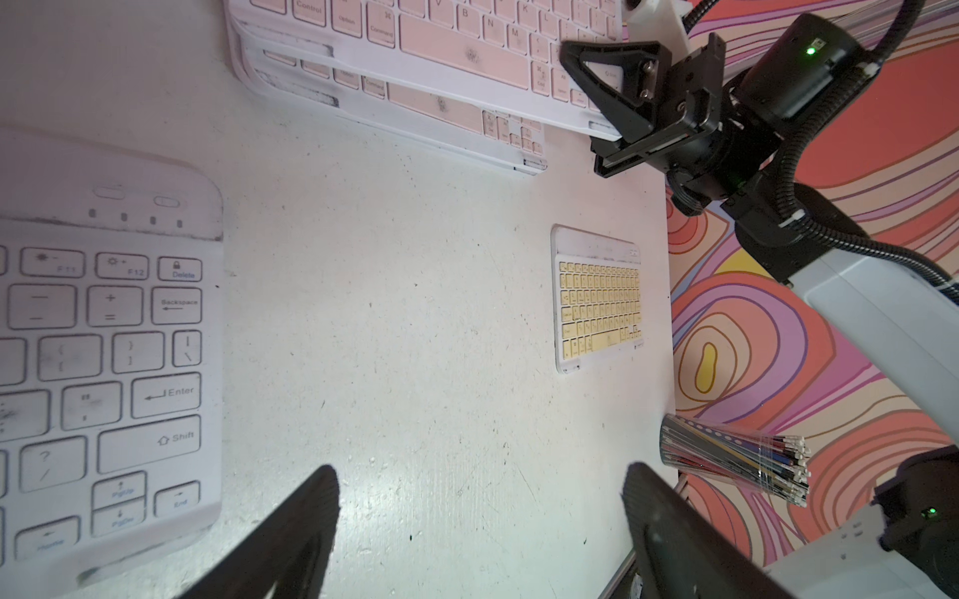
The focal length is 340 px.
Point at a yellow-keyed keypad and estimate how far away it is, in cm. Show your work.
Position in the image: (601, 315)
Edge pixels: (599, 265), (601, 349)
Span in pixels = sqrt((601 - 599)**2 + (349 - 265)**2) = 84 px
True span ~ 10.0 cm
Depth = focal length * true span / span in pixels = 340 * 10.0 / 84 = 40.5 cm
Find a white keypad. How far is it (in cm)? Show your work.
Position in the image: (91, 402)
Edge pixels: (88, 385), (93, 426)
Span in pixels = sqrt((93 - 88)**2 + (426 - 385)**2) = 41 px
True span ~ 1.5 cm
Depth = focal length * true span / span in pixels = 340 * 1.5 / 41 = 12.4 cm
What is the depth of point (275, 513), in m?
0.074
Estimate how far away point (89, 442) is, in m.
0.124
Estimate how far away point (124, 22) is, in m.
0.136
